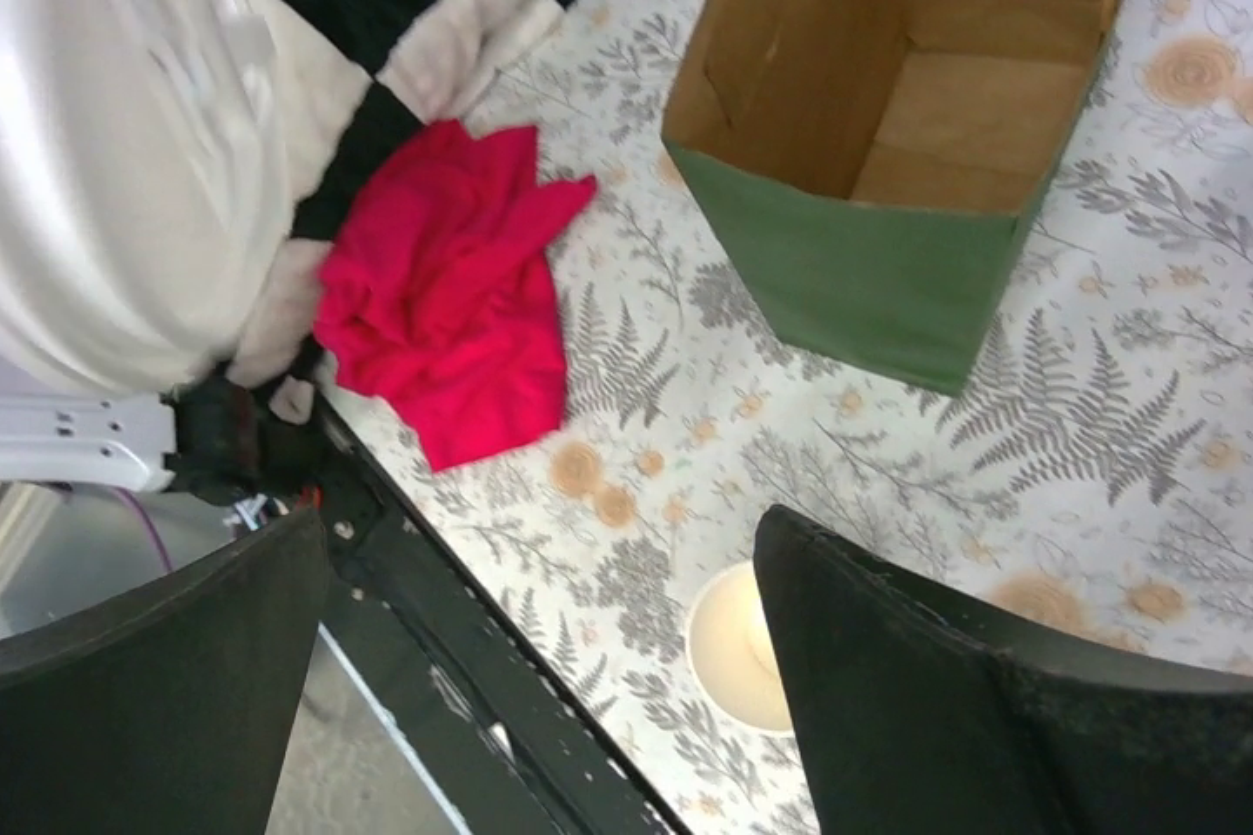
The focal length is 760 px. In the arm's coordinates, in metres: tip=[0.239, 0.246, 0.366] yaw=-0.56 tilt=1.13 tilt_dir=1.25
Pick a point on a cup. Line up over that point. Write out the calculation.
Cup: at (728, 639)
Going straight down, the gripper lands at: (816, 557)
Error right in the picture ≈ -0.035 m
Error up in the picture ≈ -0.043 m
Picture right, in the arm's axes = (cos(yaw), sin(yaw)) = (cos(-0.56), sin(-0.56)) = (0.847, -0.531)
Picture up, in the arm's axes = (-sin(yaw), cos(yaw)) = (0.531, 0.847)
Move = error right · picture right + error up · picture up = -0.035 · (0.847, -0.531) + (-0.043) · (0.531, 0.847) = (-0.052, -0.018) m
New position = tip + move = (0.239, 0.246) + (-0.052, -0.018) = (0.187, 0.228) m
Length of the move = √((-0.052)² + (-0.018)²) = 0.055 m
Lined up already (within 0.02 m)? 0.055 ≥ 0.02, so no
